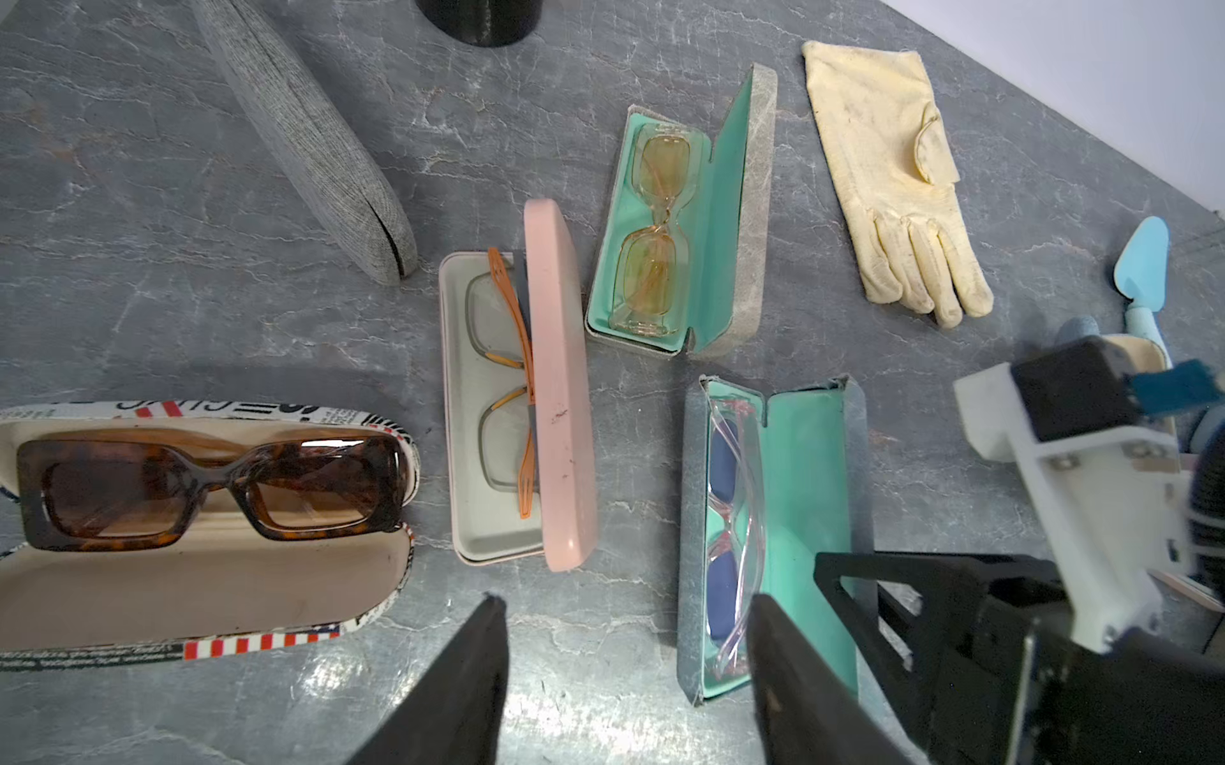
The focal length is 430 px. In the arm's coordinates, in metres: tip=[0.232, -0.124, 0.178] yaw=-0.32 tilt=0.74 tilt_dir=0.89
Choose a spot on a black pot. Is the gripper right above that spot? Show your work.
Black pot: pixel (508, 25)
Spot straight below the gripper: (551, 552)
Error right in the image: about -0.029 m
Error up in the image: about 0.307 m
Image right, in the arm's axes = (cos(yaw), sin(yaw)) = (cos(-0.32), sin(-0.32)) = (0.949, -0.315)
Image up, in the arm's axes = (-sin(yaw), cos(yaw)) = (0.315, 0.949)
Move = error right * image right + error up * image up = -0.029 * (0.949, -0.315) + 0.307 * (0.315, 0.949) = (0.069, 0.300) m
Target = tip + move = (0.232, -0.124) + (0.069, 0.300) = (0.301, 0.176) m
Distance to move = sqrt(0.069^2 + 0.300^2) = 0.308 m
Lined up (within 0.02 m)? 0.308 >= 0.02, so no
